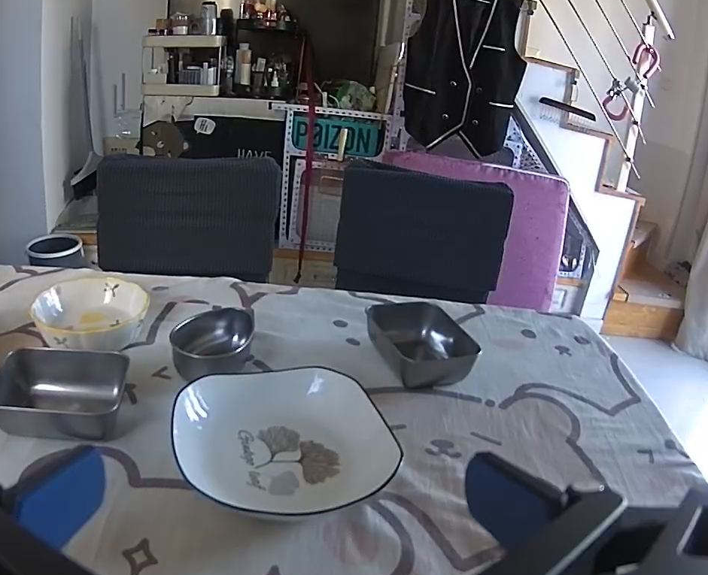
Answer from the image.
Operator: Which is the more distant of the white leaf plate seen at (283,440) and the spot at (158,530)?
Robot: the white leaf plate seen at (283,440)
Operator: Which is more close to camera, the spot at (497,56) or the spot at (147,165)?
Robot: the spot at (147,165)
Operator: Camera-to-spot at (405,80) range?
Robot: 6.7 feet
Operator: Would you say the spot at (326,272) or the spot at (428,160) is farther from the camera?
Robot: the spot at (326,272)
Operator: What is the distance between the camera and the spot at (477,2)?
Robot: 6.2 feet
